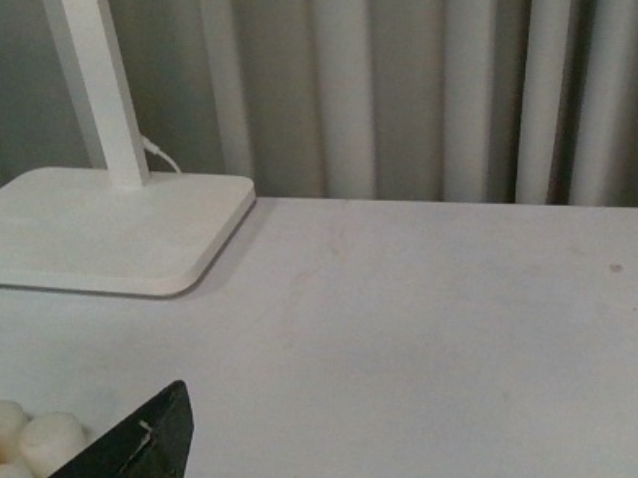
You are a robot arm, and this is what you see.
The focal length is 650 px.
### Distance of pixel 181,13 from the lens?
575 mm

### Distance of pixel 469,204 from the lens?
546 mm

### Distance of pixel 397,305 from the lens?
419 mm

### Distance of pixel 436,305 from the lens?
415 mm

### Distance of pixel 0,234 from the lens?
514 mm

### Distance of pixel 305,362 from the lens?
379 mm

